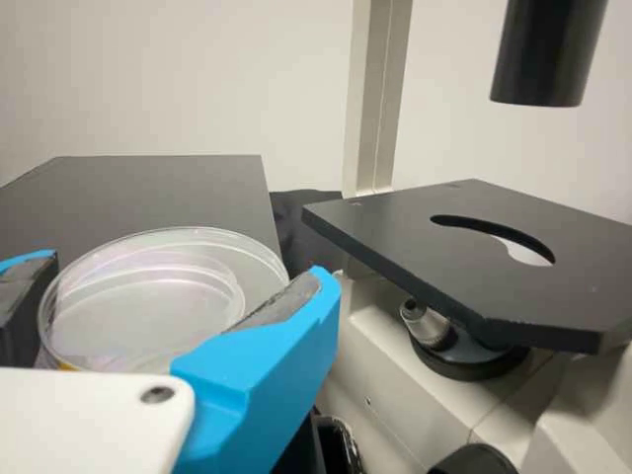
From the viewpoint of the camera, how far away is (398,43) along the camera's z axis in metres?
0.333

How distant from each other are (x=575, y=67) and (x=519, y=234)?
10.2 centimetres

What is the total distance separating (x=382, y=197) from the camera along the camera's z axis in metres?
0.331

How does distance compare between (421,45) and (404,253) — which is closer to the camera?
(404,253)

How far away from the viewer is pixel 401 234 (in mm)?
261

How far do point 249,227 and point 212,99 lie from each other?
0.674 metres

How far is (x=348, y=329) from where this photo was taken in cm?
33.6

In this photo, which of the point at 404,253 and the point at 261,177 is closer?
the point at 404,253

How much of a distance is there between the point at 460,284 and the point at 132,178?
14.39 inches

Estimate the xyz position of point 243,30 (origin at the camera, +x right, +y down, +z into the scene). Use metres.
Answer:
(-0.147, -0.414, 0.872)

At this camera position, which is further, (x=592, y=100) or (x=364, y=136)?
(x=592, y=100)

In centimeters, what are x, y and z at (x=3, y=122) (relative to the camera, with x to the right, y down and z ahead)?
(-64.7, -23.4, 89.9)

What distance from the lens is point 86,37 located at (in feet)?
2.791

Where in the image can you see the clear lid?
(148, 295)

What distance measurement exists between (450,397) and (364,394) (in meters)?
0.087

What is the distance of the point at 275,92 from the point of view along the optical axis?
924 mm

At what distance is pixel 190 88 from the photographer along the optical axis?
0.904 m

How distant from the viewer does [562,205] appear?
1.065 ft
